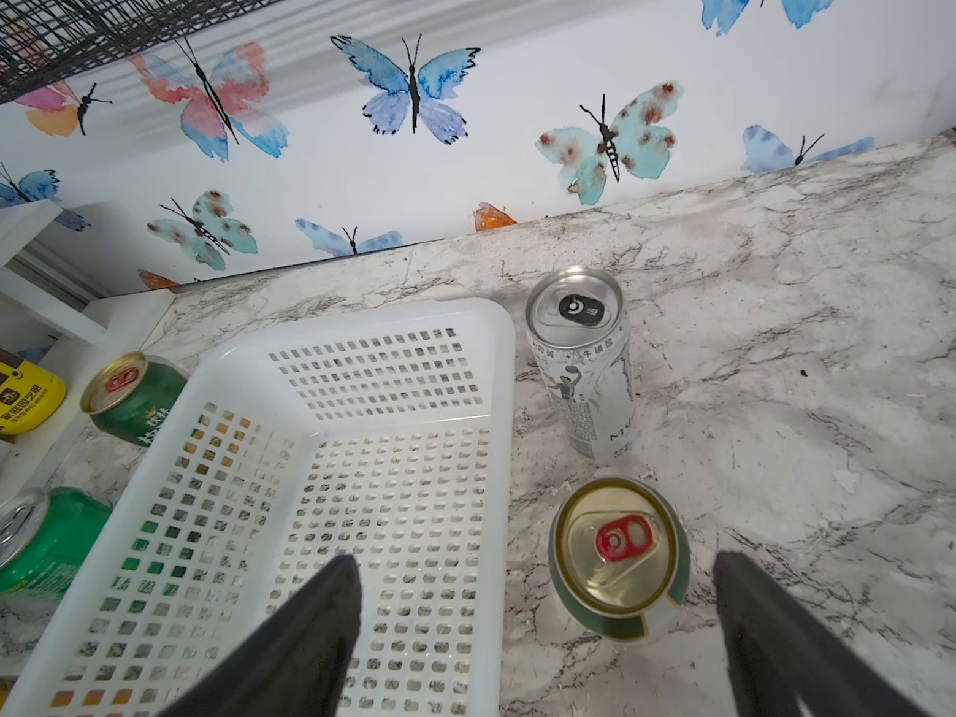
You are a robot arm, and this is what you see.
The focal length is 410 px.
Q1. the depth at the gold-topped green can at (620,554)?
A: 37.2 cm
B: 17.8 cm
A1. B

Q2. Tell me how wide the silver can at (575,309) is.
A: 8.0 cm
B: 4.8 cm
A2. B

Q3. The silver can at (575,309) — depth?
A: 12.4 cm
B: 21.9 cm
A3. B

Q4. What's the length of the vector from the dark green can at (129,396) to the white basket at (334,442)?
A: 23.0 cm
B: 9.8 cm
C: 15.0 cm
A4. C

